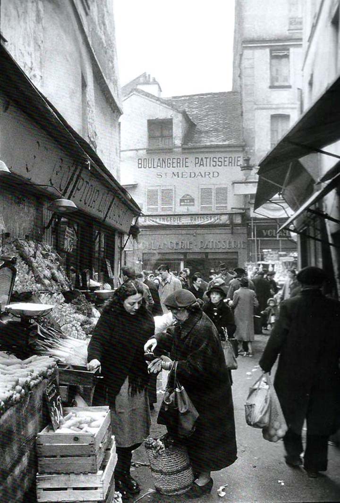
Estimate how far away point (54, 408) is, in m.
3.57
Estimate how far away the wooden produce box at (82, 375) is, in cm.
419.9
